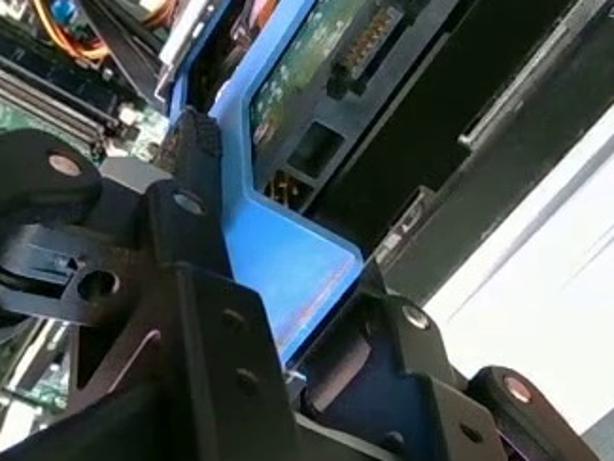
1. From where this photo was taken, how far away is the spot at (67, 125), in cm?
Approx. 35.1 cm.
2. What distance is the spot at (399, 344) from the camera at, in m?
Approx. 0.119 m.
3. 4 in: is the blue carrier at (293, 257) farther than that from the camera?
Yes.
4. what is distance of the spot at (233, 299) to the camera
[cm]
Approx. 9.6 cm.
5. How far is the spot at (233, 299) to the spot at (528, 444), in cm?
Approx. 5.1 cm.
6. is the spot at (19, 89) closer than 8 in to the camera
No.
